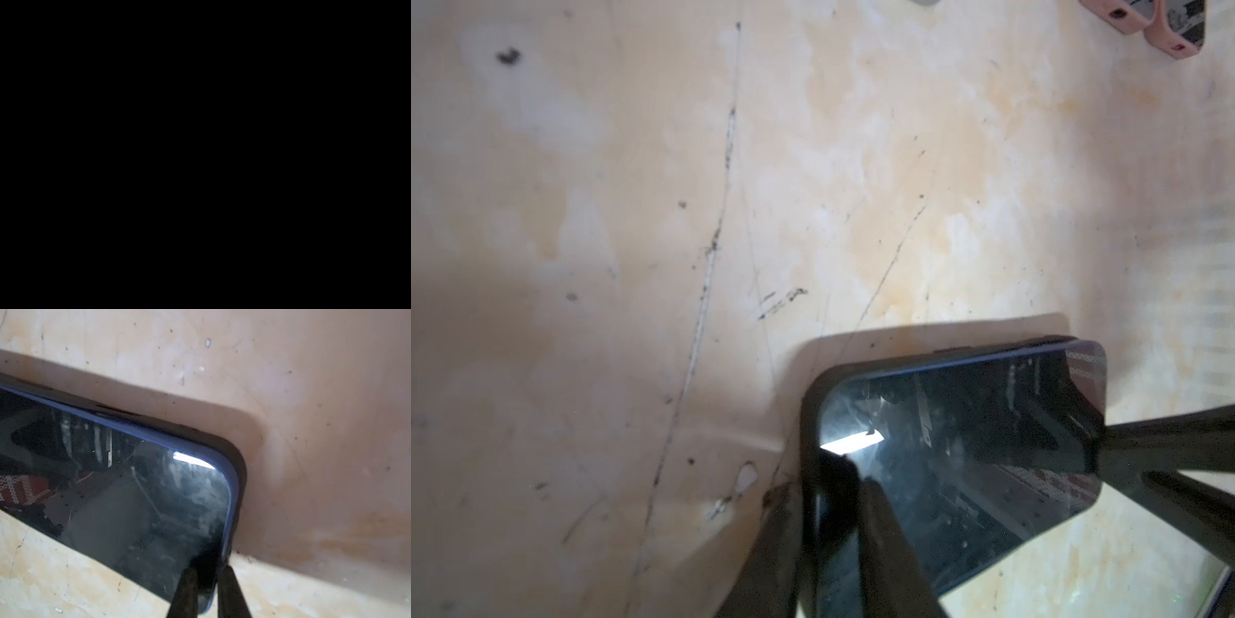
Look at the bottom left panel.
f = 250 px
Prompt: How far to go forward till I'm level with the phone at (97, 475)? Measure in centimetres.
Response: 2.3

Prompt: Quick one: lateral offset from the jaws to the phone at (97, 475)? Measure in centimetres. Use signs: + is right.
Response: -4.3

